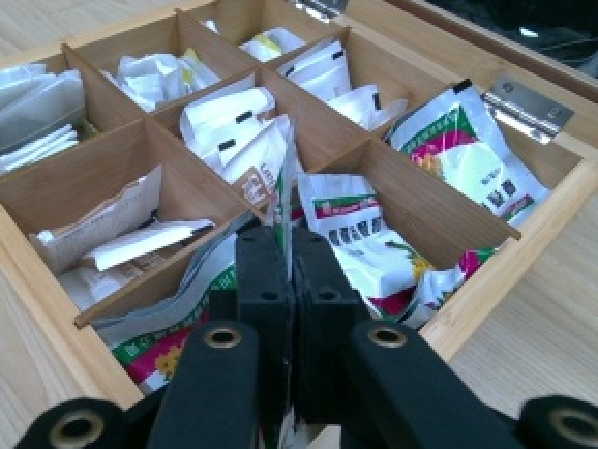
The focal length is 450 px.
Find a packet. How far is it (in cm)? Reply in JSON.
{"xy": [447, 135], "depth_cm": 21.7}
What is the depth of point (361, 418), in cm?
7.0
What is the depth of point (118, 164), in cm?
19.9
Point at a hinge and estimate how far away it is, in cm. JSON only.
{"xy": [526, 110], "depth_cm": 21.7}
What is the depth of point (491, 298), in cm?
14.8
